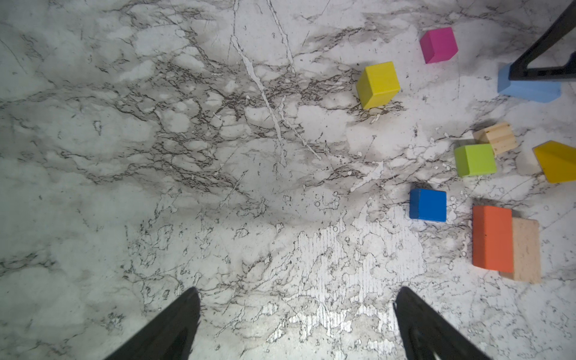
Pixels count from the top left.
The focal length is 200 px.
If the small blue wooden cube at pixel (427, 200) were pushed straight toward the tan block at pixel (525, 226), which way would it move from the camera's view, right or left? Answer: right
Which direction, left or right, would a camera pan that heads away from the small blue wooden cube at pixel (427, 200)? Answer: left
